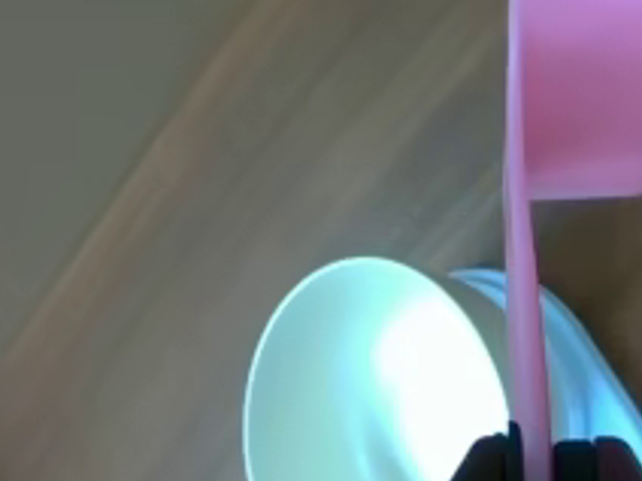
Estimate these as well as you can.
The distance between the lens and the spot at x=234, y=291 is 28 inches.
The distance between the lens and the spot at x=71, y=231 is 33 inches.
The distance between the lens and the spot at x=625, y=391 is 18 inches.
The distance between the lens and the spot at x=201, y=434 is 29 inches.
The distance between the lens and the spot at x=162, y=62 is 28 inches.
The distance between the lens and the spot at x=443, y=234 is 22 inches.
